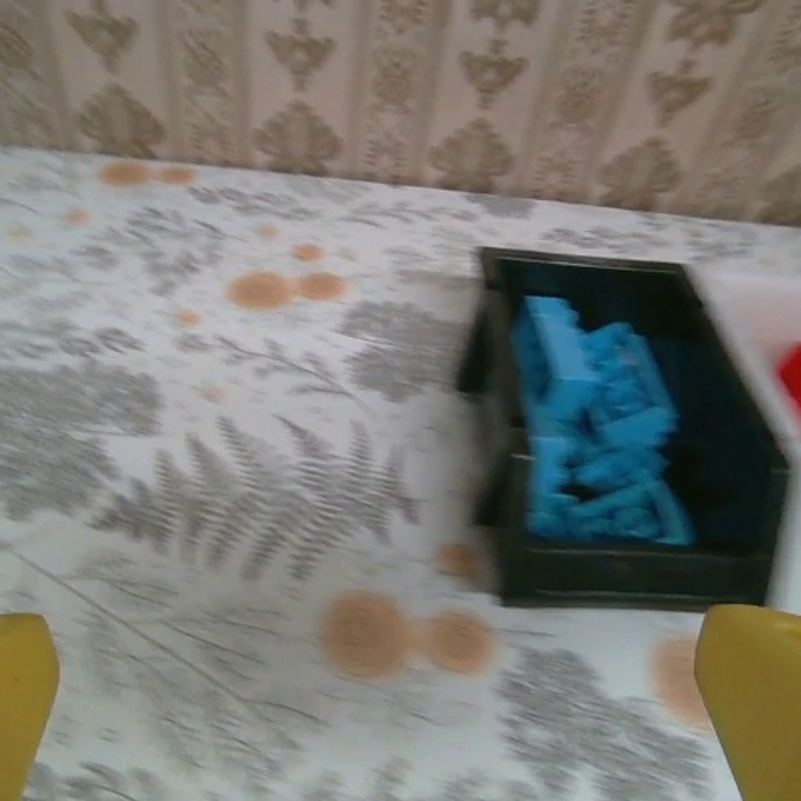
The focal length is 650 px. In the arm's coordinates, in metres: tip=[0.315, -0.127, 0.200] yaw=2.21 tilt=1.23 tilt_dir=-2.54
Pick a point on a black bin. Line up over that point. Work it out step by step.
Black bin: pixel (626, 576)
Spot straight below the gripper: below the picture
Error right in the picture ≈ 0.122 m
Error up in the picture ≈ 0.095 m
Picture right, in the arm's axes = (cos(yaw), sin(yaw)) = (cos(2.21), sin(2.21)) = (-0.597, 0.803)
Picture up, in the arm's axes = (-sin(yaw), cos(yaw)) = (-0.803, -0.597)
Move = error right × picture right + error up × picture up = 0.122 × (-0.597, 0.803) + 0.095 × (-0.803, -0.597) = (-0.149, 0.041) m
Target = tip + move = (0.315, -0.127) + (-0.149, 0.041) = (0.166, -0.086) m
Distance to move = √((-0.149)² + 0.041²) = 0.155 m
Lined up already (within 0.02 m)? 0.155 ≥ 0.02, so no
